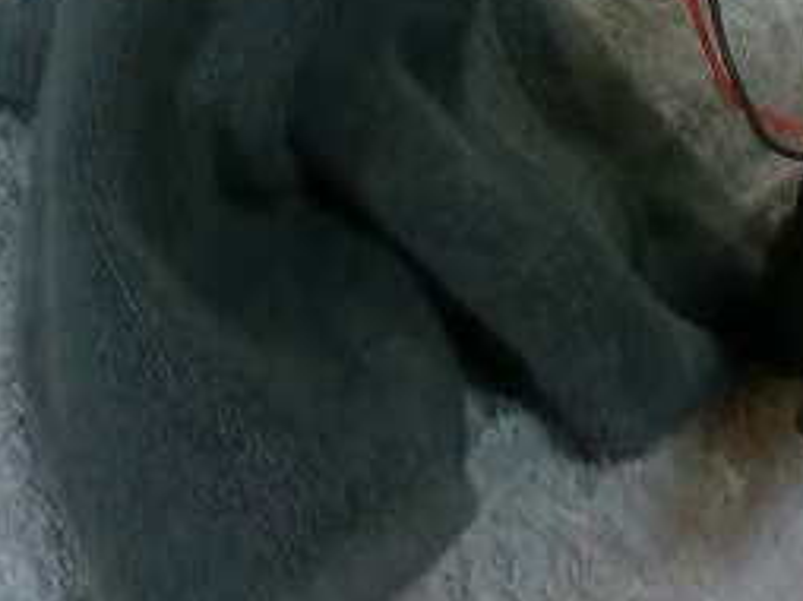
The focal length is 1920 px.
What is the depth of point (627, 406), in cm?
41.4
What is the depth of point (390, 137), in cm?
41.3
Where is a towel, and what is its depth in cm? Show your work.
Position in the image: (286, 210)
Endpoints: (19, 366), (572, 15)
Size in pixels = √((572 − 19)² + (366 − 15)²) = 655 px
Real size ≈ 15.4 cm
Depth = focal length × real size / size in pixels = 1920 × 15.4 / 655 = 45.1 cm
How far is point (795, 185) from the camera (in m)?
0.465
